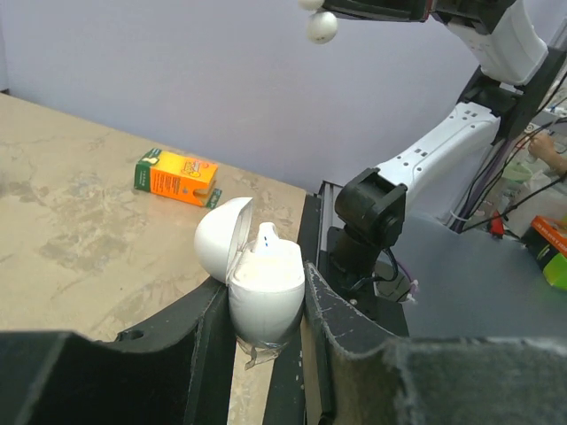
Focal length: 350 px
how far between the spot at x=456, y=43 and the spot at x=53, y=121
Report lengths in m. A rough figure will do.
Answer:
roughly 0.78 metres
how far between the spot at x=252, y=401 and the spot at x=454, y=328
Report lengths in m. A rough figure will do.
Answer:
roughly 0.31 metres
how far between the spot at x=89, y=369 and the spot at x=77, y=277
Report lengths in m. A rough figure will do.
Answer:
roughly 0.40 metres
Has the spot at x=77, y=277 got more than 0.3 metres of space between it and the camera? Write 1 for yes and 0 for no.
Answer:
1
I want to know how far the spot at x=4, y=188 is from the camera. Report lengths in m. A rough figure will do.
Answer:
Roughly 0.47 metres.
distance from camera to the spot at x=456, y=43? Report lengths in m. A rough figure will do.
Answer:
It's roughly 0.61 metres from the lens.
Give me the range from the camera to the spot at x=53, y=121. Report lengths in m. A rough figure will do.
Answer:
0.67 metres, roughly.
